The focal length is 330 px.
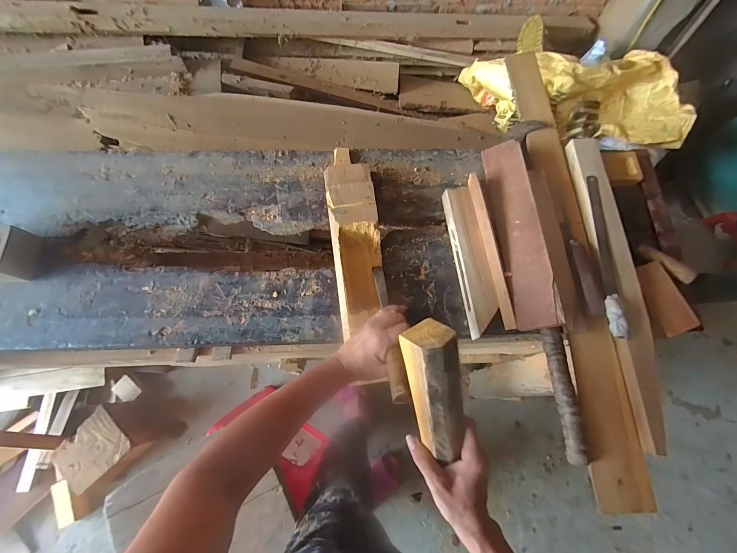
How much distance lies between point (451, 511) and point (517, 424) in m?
0.950

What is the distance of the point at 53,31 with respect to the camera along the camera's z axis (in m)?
1.091

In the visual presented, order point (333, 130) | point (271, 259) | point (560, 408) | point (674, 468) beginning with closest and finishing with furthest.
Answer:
point (560, 408) < point (271, 259) < point (333, 130) < point (674, 468)

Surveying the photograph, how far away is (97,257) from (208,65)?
2.630 ft

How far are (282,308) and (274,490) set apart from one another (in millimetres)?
358

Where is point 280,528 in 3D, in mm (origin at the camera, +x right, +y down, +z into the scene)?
(-164, 470, 607)

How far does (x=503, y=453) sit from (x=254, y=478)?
1.082 meters

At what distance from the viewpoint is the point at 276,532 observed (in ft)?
1.988

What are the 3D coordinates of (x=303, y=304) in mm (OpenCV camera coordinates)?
(-118, 50, 588)

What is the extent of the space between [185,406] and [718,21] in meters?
2.857

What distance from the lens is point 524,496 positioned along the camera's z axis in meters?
1.119

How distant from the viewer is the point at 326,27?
120.1 cm

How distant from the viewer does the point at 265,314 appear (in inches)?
22.86

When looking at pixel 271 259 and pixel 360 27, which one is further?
pixel 360 27

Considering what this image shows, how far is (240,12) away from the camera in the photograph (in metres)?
1.121

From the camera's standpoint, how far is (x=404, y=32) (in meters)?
1.242

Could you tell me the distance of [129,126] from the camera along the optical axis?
0.957 meters

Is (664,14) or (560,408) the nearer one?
(560,408)

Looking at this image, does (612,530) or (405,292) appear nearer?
(405,292)

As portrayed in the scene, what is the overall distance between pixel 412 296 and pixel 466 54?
1.239 m

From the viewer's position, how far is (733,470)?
1198mm

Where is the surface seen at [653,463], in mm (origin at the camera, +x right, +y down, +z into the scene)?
(1033, 678, 1180)

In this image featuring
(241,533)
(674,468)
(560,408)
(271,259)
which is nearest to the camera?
(560,408)
